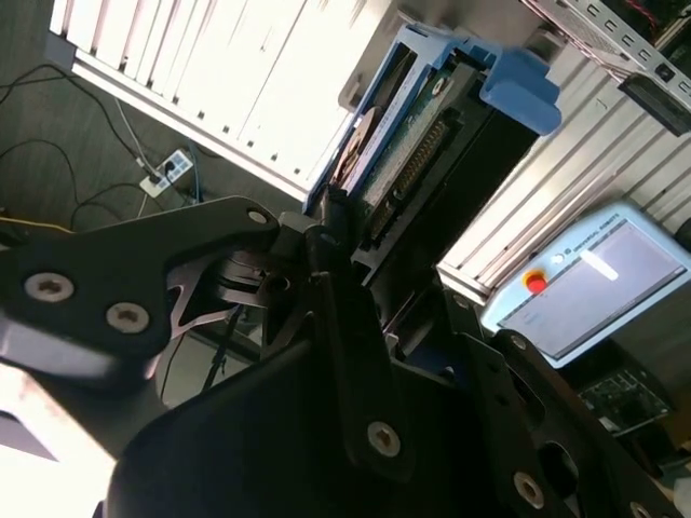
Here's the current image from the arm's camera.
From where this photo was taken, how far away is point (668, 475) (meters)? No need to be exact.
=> ~2.00 m.
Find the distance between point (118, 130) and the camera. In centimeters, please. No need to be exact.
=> ~151 cm.
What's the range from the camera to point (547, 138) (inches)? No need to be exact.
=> ~24 in.
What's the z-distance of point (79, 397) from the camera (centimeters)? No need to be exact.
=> ~7 cm.
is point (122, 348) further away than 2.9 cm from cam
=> Yes.
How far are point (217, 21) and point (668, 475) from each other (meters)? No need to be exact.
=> ~2.60 m.
